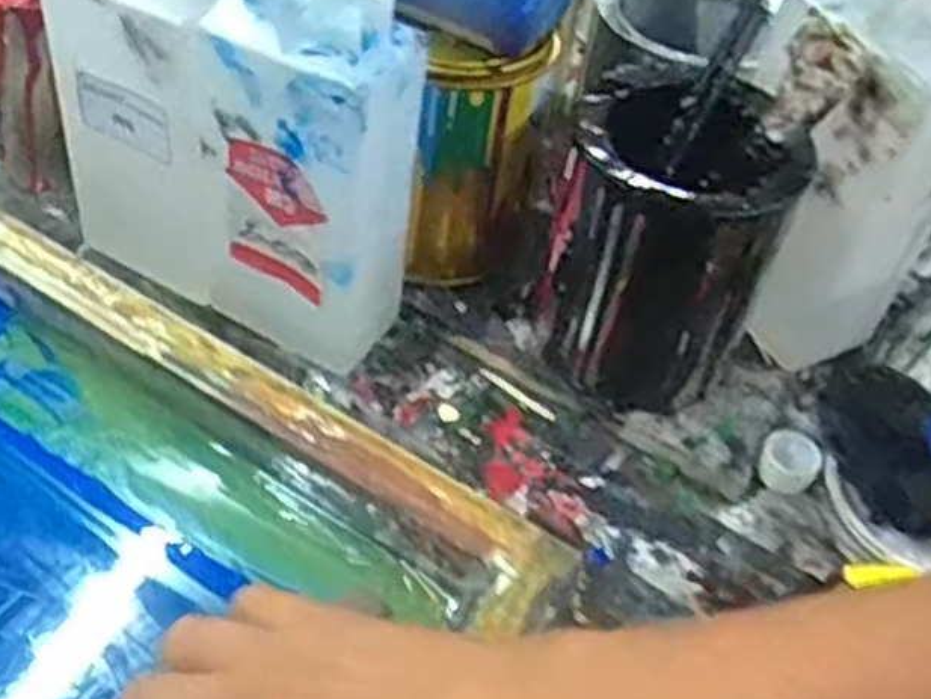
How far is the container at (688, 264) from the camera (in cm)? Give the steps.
Edge pixels: (736, 77), (593, 395)
True span ≈ 17.9 cm
Span in the image = √((736 - 593)² + (395 - 77)²) = 349 px
Focal length ≈ 1100 px
Depth = focal length × true span / span in the image = 1100 × 17.9 / 349 = 56.4 cm
